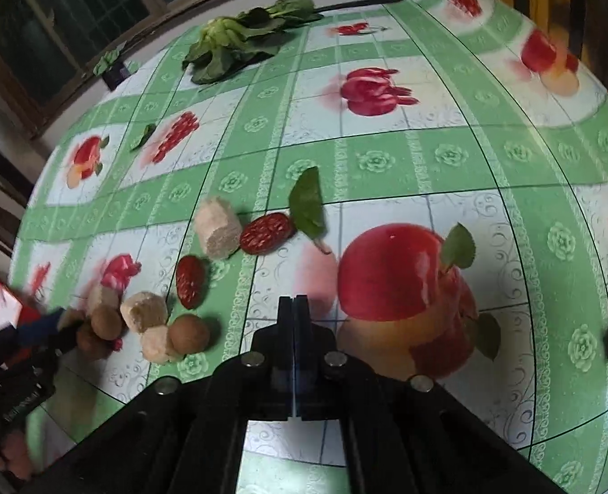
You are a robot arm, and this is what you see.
### Which of point (369, 465) and point (155, 350) is at the front, depth-wise?
point (369, 465)

### So how far away from us is point (156, 156) in this picture (cm)? Roughly is fine. Just the number.
26

### Looking at this photo, what's the depth of point (92, 87) (cm)? Roughly is fine. Just the number.
100

### Point (85, 224) or point (372, 29), farther from camera?
point (372, 29)

### What's the depth of point (419, 386) in this frame (cm)? Roughly is fine. Just the number.
7

### How much is the distance from point (156, 156) to point (155, 350) (cm)? Roughly is fine. Just the number.
22

### Judging from the image, how far is point (369, 465) from point (419, 386) (cm)? Roughly is fine. Just the number.
3

